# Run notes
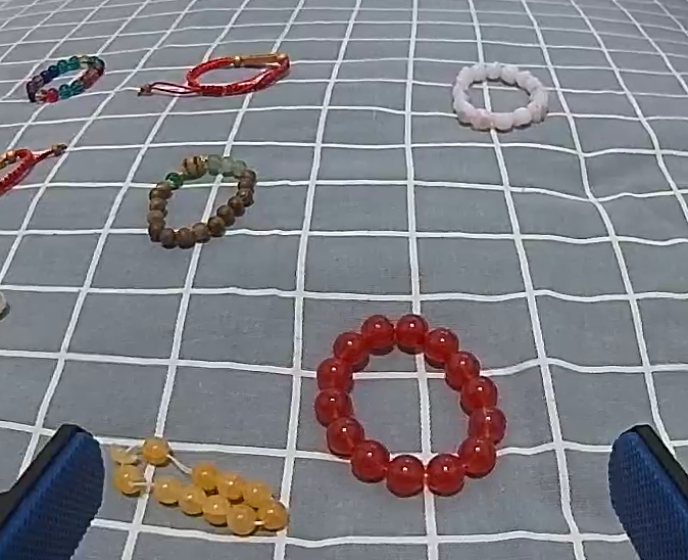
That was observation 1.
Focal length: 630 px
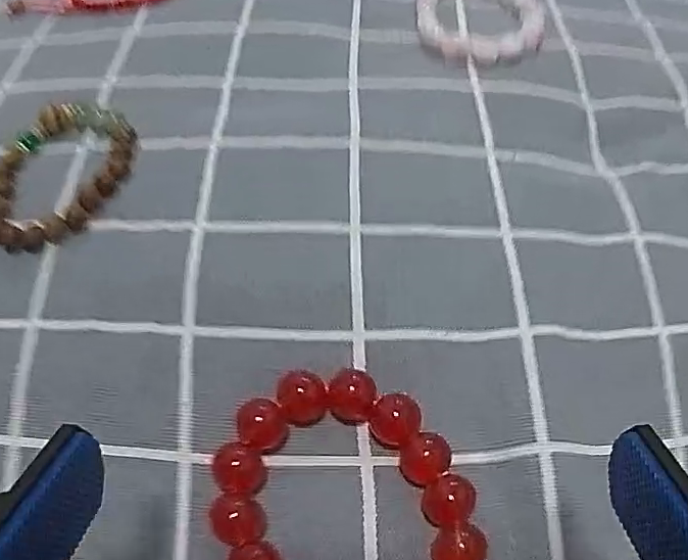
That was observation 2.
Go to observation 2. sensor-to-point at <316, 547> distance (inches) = 5.9
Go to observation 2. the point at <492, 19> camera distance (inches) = 10.8
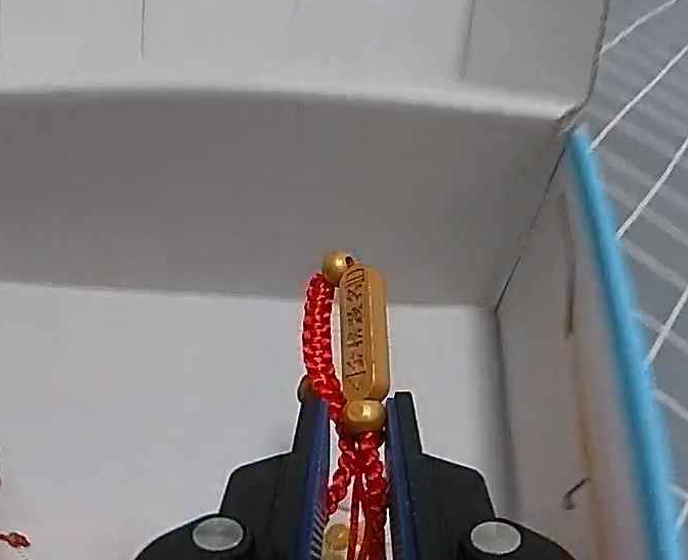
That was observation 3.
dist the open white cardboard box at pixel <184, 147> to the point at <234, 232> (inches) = 1.9
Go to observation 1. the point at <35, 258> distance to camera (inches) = 11.1
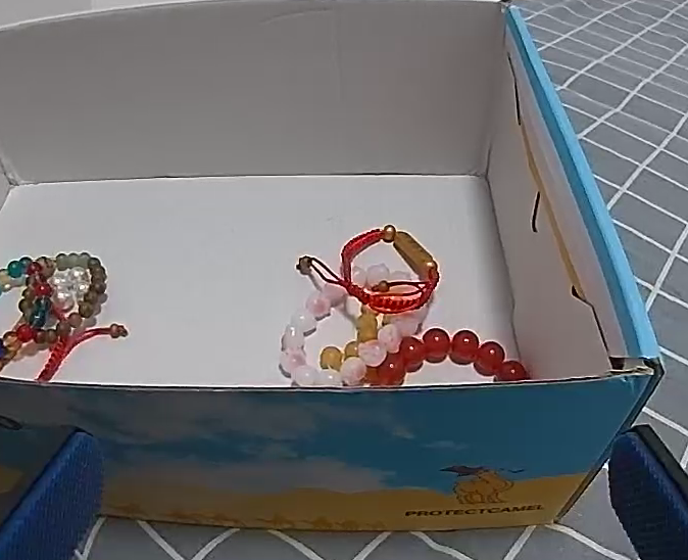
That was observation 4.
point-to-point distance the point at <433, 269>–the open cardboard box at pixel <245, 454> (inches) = 6.4
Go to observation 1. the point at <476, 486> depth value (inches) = 8.1
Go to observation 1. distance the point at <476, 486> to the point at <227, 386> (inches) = 3.9
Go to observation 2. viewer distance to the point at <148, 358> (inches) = 6.8
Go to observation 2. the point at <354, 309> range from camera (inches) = 7.3
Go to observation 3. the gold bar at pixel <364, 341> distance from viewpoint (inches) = 5.0
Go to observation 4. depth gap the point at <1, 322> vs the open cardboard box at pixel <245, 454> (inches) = 5.2
